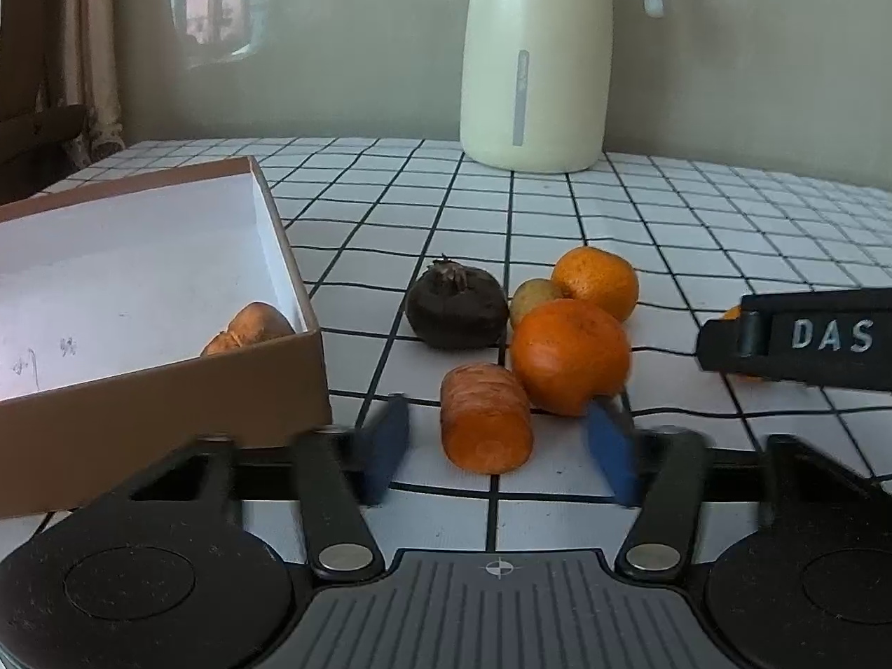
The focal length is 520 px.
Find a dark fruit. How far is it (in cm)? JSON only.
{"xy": [457, 307], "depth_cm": 20.5}
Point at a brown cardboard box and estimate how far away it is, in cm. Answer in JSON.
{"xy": [151, 399], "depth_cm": 11.7}
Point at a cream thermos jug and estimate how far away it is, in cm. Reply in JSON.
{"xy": [539, 28], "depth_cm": 38.6}
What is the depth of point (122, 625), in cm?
3.8
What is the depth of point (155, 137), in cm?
57.0
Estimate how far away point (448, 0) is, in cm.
49.8
